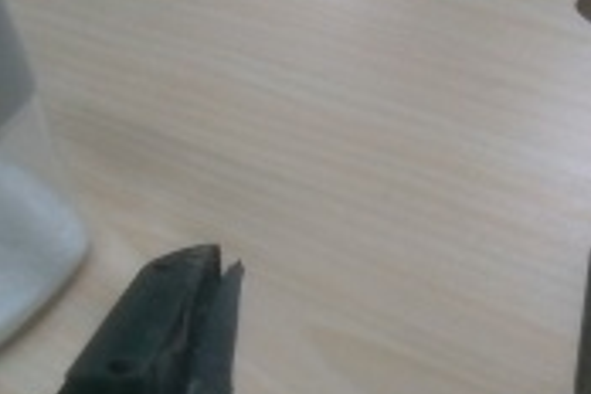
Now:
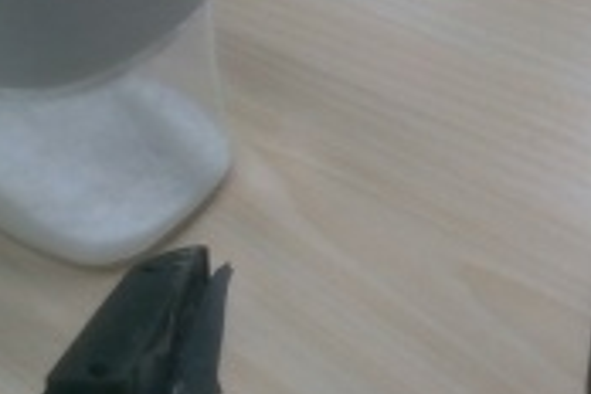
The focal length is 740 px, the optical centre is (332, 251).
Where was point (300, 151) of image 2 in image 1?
[160, 226]
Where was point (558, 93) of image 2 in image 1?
[413, 145]
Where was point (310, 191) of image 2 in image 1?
hidden
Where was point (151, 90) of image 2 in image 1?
out of view
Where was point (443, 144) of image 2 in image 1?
[300, 206]
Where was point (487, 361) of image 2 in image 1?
out of view
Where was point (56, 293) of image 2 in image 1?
out of view
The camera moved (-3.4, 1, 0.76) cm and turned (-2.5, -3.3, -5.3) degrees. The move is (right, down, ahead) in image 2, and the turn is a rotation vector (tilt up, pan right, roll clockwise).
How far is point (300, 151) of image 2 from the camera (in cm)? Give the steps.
Match in image 1: (160, 226)
Lens distortion: small
Without the rotation = (160, 226) rotated by (2.5, 3.3, 5.3) degrees = (208, 180)
Parallax in x = 208 − 300 = -92 px
Pixels from centre = 208 − 332 = -124 px
Depth = (focal length × move right − pixels from centre × move ahead) ÷ parallax = (740 × (-3.4) − (-124) × 0.76) ÷ (-92) = (-2516 − (-94.24)) ÷ (-92) = -2421.76 ÷ (-92) = 26.3 cm
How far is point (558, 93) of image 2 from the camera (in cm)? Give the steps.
Match in image 1: (413, 145)
Lens distortion: small
Without the rotation = (413, 145) rotated by (2.5, 3.3, 5.3) degrees = (468, 121)
Parallax in x = 468 − 558 = -90 px
Pixels from centre = 468 − 332 = 136 px
Depth = (focal length × move right − pixels from centre × move ahead) ÷ parallax = (740 × (-3.4) − 136 × 0.76) ÷ (-90) = (-2516 − 103.36) ÷ (-90) = -2619.36 ÷ (-90) = 29.1 cm
